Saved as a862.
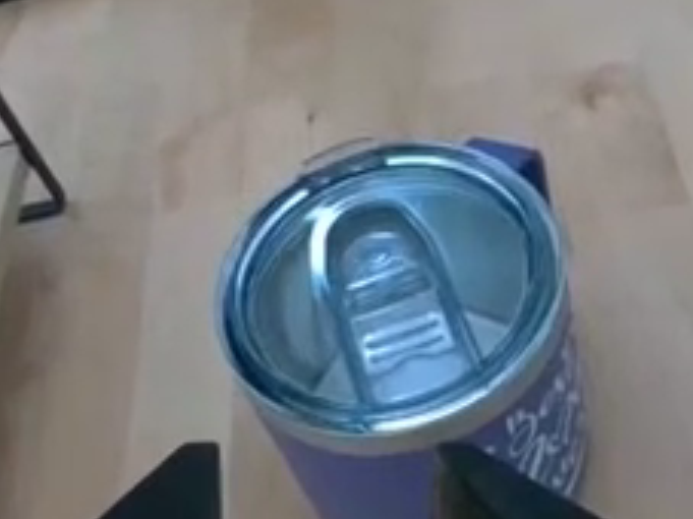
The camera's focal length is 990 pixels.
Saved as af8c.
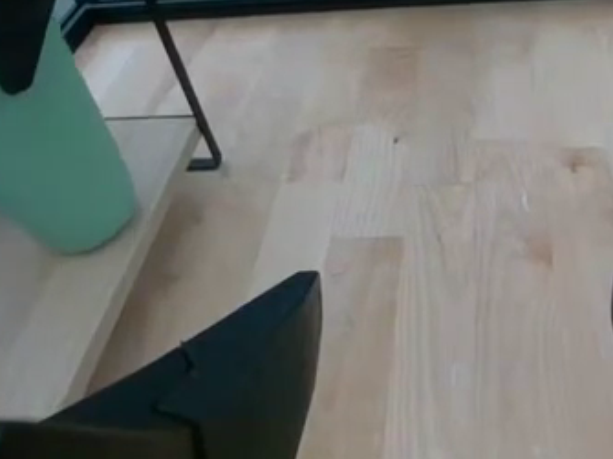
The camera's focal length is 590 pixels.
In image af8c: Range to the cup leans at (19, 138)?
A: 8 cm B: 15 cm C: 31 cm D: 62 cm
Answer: C
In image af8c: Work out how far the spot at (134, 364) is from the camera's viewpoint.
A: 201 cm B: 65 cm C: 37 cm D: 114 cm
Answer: C
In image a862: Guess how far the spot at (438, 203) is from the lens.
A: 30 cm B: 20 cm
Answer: A
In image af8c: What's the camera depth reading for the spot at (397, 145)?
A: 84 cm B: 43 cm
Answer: B
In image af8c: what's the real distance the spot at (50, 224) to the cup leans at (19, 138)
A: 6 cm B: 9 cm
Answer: A
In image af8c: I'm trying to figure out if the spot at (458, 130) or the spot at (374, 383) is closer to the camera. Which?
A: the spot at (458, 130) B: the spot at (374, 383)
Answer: B
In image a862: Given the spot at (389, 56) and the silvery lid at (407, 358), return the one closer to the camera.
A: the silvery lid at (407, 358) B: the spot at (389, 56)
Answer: A
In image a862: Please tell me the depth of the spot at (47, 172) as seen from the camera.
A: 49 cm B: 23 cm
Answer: A
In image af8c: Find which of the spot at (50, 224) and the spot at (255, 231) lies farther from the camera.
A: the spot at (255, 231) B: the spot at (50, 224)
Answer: A
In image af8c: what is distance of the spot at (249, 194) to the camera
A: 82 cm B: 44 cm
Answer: B
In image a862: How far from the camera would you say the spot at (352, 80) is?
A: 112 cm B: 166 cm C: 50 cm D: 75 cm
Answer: C
